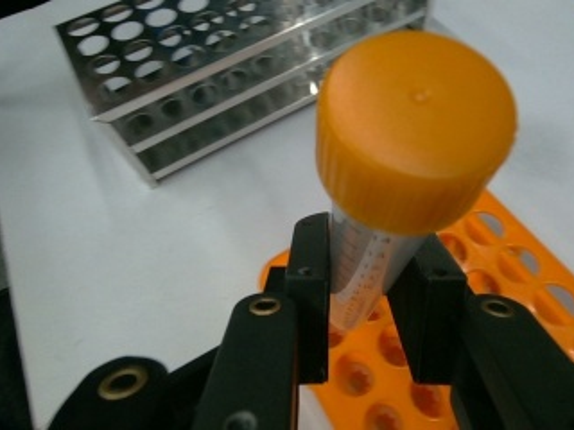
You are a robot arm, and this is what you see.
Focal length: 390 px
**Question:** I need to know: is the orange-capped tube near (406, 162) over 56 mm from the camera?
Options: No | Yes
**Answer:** No

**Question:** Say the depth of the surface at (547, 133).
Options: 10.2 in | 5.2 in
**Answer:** 10.2 in

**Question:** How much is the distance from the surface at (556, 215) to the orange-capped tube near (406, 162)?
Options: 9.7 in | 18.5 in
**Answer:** 9.7 in

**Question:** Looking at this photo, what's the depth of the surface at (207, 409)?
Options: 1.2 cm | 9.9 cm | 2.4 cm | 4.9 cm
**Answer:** 4.9 cm

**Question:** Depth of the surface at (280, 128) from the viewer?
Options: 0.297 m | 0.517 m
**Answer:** 0.297 m

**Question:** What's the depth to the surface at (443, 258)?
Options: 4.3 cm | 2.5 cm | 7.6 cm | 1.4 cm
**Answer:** 7.6 cm

